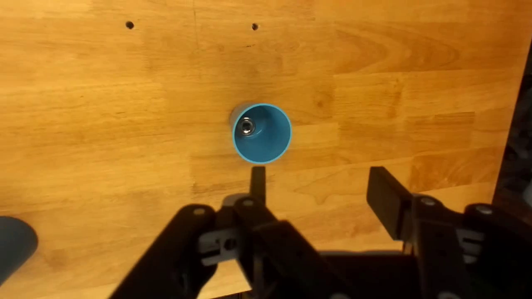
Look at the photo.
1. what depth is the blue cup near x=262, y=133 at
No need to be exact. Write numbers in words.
forty-four centimetres
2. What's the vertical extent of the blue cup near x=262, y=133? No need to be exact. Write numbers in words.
nine centimetres
